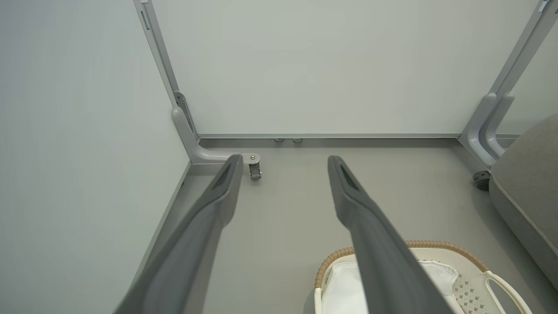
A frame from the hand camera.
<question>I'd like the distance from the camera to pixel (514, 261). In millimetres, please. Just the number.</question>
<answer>479</answer>
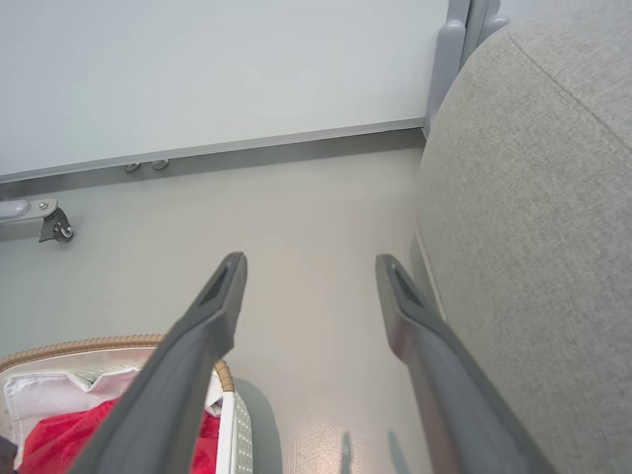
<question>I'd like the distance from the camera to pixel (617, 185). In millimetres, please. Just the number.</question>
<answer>154</answer>
